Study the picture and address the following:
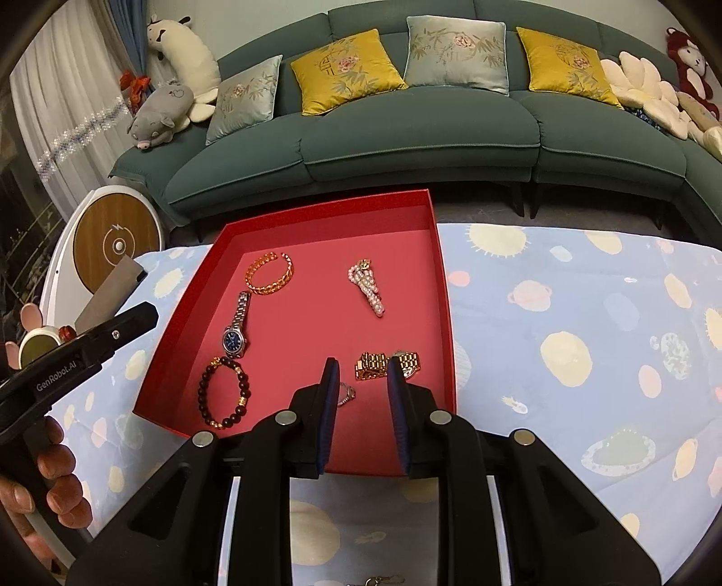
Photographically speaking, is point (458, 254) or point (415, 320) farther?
point (458, 254)

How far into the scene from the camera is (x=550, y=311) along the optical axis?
0.19 m

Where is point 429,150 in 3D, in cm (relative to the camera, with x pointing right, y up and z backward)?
(18.2, 37.6, -65.3)

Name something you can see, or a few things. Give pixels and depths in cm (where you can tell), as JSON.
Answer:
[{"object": "dark bead bracelet", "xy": [224, 392]}, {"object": "pearl bracelet", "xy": [368, 286]}, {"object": "blue dial", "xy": [235, 339], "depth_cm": 23.0}, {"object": "gold watch", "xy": [370, 365], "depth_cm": 18.3}, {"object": "light blue planet-print cloth", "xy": [587, 338], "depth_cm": 16.3}, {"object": "small silver ring", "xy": [349, 396]}]

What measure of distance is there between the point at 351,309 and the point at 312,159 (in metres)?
0.67

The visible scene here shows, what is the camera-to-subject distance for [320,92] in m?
0.87

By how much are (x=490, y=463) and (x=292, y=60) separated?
1481 mm

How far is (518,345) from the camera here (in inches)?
7.10

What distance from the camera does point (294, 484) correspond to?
151 millimetres

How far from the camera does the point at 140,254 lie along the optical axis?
2.934ft

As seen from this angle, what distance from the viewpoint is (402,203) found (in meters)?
0.26

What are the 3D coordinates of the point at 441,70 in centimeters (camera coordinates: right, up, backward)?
(30.1, 83.3, -76.2)

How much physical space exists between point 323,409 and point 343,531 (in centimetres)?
11.7

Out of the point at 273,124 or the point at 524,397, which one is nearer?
the point at 524,397

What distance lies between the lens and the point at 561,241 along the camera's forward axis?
0.756ft

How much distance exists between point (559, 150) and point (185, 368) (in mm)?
902

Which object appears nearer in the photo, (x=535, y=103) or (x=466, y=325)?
(x=466, y=325)

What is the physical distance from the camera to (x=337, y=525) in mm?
128
